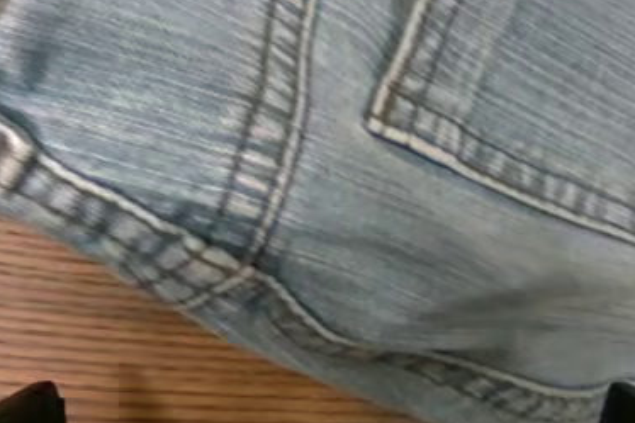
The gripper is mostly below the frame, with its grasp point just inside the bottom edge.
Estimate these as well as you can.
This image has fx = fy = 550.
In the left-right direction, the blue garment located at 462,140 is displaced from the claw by 3.6 cm right.
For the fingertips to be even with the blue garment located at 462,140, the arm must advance 7.8 cm.
